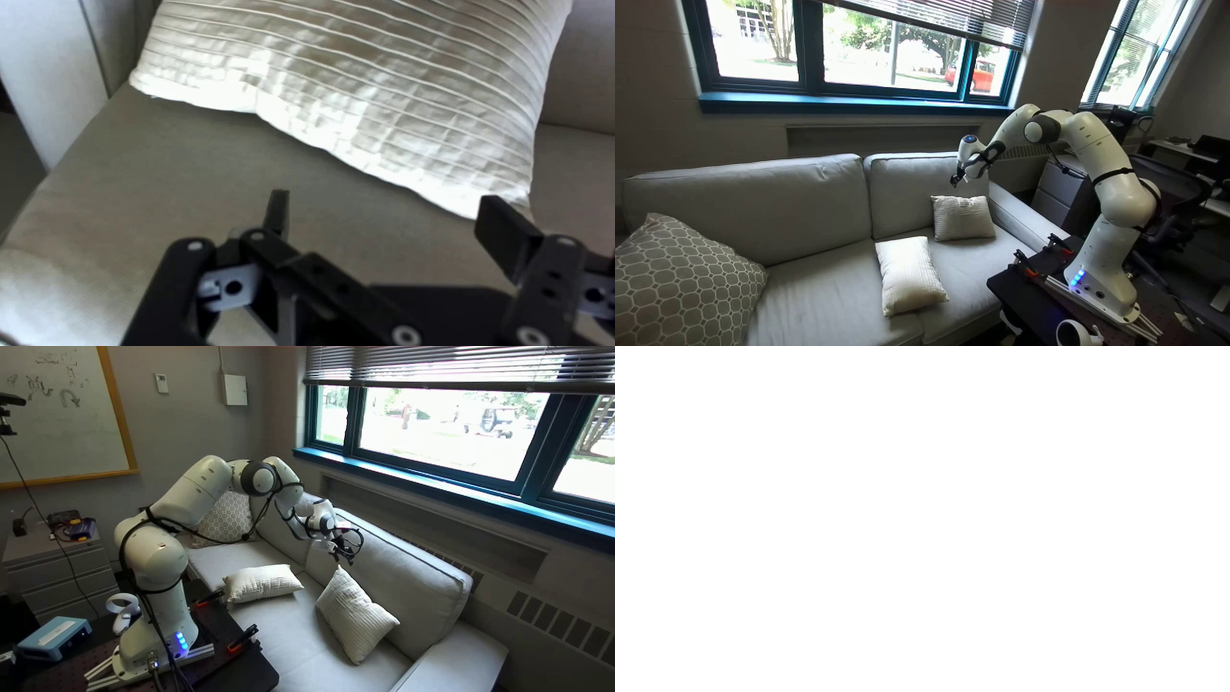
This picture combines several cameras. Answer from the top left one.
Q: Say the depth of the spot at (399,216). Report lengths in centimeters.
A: approximately 33.9 centimeters
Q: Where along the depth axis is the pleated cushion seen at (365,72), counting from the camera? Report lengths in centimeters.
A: approximately 28.5 centimeters
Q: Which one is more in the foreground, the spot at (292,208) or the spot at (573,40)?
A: the spot at (292,208)
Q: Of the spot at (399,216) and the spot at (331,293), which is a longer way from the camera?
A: the spot at (399,216)
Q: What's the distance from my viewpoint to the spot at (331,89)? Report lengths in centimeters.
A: approximately 29.6 centimeters
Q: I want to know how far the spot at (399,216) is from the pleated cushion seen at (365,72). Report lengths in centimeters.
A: approximately 14.0 centimeters
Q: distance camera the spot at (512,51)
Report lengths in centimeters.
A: approximately 28.8 centimeters
